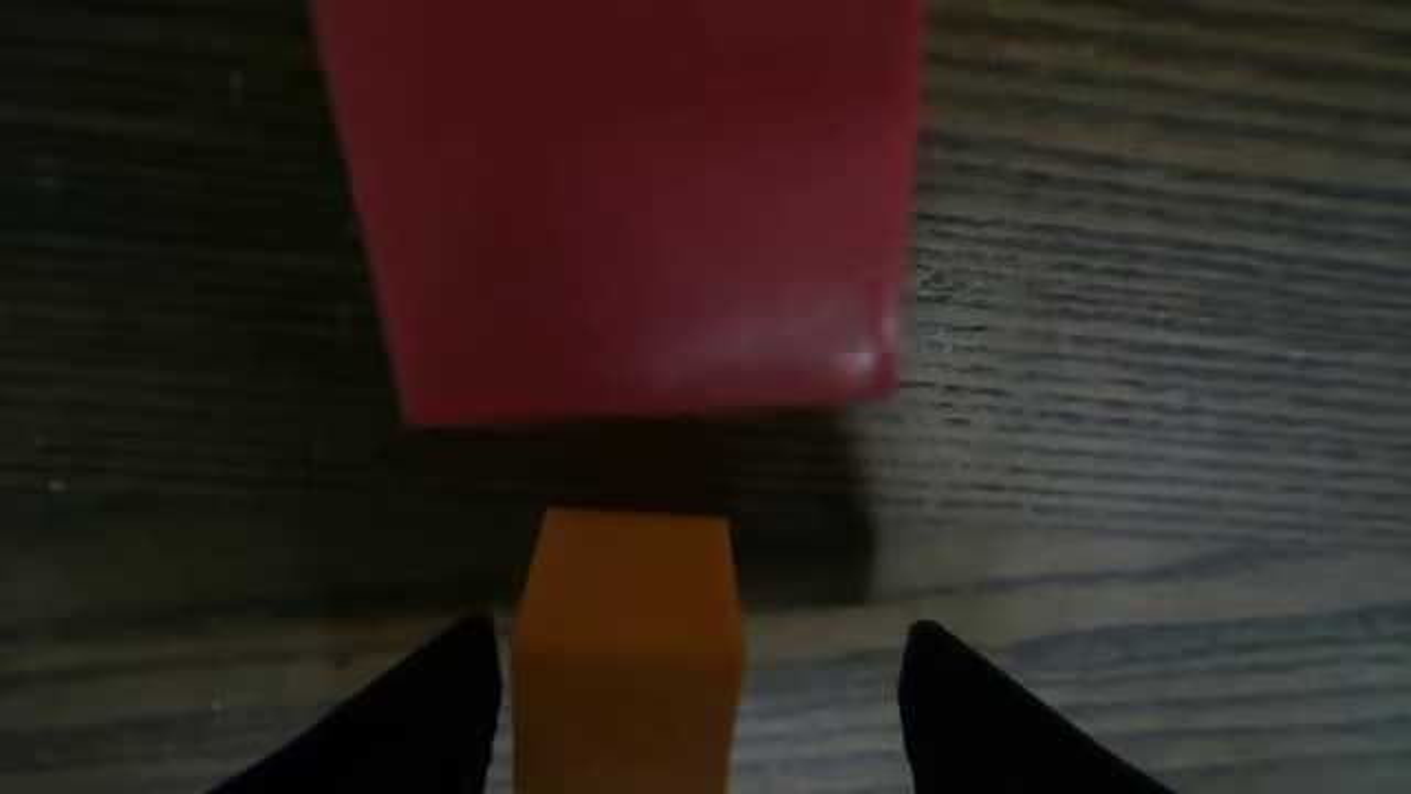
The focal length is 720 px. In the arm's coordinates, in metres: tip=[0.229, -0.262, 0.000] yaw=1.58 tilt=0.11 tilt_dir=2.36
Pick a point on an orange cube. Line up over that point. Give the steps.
Orange cube: pixel (625, 640)
Going straight down, the gripper lands at: (693, 662)
Offset right in the image ≈ -0.009 m
Offset up in the image ≈ 0.015 m
Image right, in the arm's axes = (cos(yaw), sin(yaw)) = (cos(1.58), sin(1.58)) = (-0.009, 1.000)
Image up, in the arm's axes = (-sin(yaw), cos(yaw)) = (-1.000, -0.009)
Move = offset right × image right + offset up × image up = -0.009 × (-0.009, 1.000) + 0.015 × (-1.000, -0.009) = (-0.015, -0.009) m
Goal = tip + move = (0.229, -0.262) + (-0.015, -0.009) = (0.214, -0.271) m
Distance to move = √((-0.015)² + (-0.009)²) = 0.017 m
Lined up before the move (within 0.02 m)? 0.017 < 0.02, so yes
